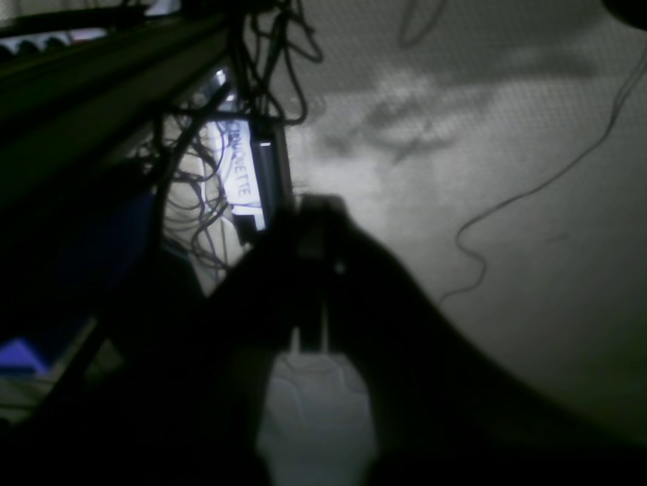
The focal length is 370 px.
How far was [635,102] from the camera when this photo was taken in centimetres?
39.5

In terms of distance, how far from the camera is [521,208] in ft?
1.518

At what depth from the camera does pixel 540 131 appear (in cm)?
41.5

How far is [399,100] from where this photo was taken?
400 mm

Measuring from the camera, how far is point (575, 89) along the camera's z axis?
39.1 cm

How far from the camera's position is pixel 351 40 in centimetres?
36.9

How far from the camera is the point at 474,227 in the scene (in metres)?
0.478

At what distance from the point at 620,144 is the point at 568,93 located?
9.3 centimetres

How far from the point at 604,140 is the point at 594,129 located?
0.062 ft

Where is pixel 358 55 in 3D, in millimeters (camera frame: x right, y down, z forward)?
(35, -191, 376)

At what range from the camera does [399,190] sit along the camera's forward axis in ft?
1.487

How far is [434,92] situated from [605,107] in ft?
0.606

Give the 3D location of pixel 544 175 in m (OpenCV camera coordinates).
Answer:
(0.261, -0.080, 0.441)

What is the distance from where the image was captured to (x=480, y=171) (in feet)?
1.446

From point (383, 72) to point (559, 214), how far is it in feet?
0.928

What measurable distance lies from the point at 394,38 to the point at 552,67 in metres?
0.166

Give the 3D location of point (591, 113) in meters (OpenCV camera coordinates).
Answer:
(0.289, -0.140, 0.403)
